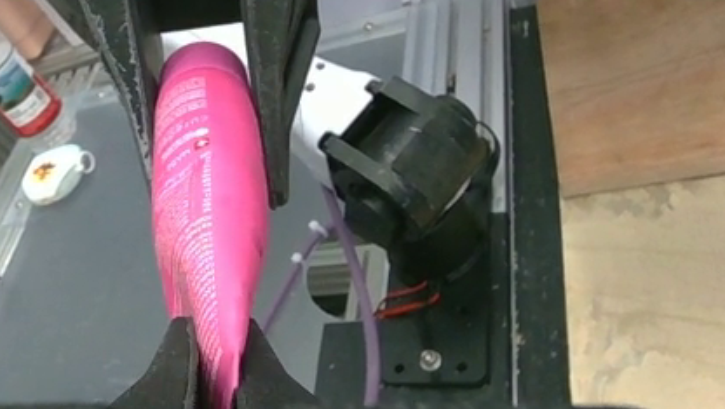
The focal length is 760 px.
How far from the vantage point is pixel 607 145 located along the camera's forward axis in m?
0.56

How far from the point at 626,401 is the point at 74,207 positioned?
543 mm

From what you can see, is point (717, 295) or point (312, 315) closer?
point (717, 295)

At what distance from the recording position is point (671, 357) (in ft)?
1.54

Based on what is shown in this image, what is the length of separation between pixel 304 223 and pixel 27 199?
0.36m

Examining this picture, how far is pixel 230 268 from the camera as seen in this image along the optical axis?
138 mm

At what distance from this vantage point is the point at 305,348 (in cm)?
55.2

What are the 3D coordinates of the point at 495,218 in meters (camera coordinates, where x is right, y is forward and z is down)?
(0.091, 0.566, 0.009)

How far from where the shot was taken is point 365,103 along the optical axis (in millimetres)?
465

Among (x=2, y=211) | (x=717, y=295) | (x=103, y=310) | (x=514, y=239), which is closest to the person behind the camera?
(x=717, y=295)

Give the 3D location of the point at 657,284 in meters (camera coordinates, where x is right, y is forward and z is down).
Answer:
(0.174, 0.498, 0.047)

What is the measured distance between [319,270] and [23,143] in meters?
0.47

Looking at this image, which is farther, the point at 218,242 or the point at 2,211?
the point at 2,211

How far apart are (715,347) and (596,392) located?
0.07 meters

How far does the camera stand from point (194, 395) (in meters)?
0.10

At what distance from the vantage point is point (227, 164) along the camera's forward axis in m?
0.17

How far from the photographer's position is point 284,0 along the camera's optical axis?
0.21 meters

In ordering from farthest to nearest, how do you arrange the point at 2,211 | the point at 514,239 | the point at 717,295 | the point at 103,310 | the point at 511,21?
the point at 2,211, the point at 511,21, the point at 103,310, the point at 514,239, the point at 717,295

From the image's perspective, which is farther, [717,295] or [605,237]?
[605,237]

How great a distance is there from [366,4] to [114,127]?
1.026 feet

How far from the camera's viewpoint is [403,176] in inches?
17.37

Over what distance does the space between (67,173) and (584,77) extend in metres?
0.50

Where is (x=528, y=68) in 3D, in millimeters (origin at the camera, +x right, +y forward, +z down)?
(134, 649, -113)
